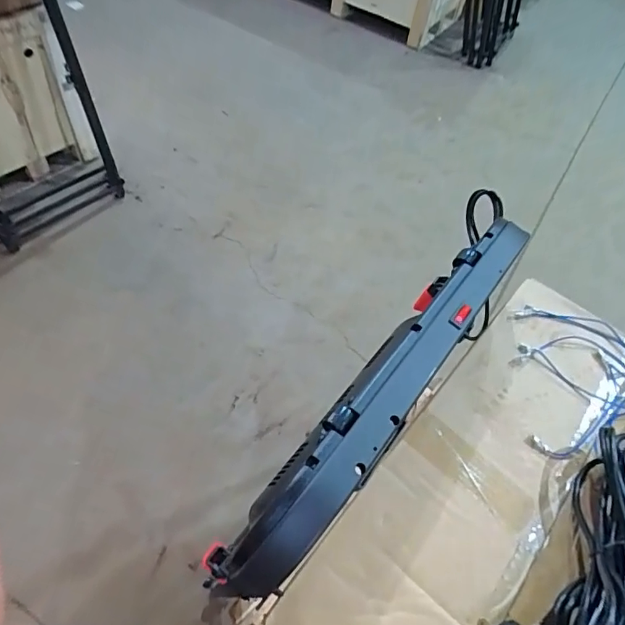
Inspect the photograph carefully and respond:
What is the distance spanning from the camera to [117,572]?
124.7 cm

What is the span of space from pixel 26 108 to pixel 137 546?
64.78 inches

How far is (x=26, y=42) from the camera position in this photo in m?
1.774

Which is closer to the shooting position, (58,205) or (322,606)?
(322,606)

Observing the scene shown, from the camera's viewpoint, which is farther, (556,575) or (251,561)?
(556,575)

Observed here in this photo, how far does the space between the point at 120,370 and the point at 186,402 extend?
0.818ft

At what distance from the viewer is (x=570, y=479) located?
1.720ft

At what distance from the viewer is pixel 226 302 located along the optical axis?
5.764ft

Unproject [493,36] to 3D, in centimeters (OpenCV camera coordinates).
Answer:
(77.1, -117.7, 206.3)

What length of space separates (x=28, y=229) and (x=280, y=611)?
199.4cm

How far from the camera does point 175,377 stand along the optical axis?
1.598 meters

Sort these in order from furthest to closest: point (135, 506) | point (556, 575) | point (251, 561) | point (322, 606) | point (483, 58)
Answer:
point (483, 58) > point (135, 506) > point (556, 575) > point (322, 606) > point (251, 561)

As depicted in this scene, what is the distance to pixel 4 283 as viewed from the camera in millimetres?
1697

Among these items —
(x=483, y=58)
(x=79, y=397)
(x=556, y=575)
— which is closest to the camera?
(x=556, y=575)

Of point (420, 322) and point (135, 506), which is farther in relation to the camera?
point (135, 506)

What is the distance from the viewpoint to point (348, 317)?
5.894 feet

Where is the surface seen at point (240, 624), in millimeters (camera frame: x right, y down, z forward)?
(-96, 417, 645)

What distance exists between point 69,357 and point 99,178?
85.0 cm

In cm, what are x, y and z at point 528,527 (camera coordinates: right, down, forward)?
(22.1, 22.0, 49.6)

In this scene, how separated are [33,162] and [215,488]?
1.506m

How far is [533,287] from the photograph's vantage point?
648 mm

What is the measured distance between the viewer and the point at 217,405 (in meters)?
1.536

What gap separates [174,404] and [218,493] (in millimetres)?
319
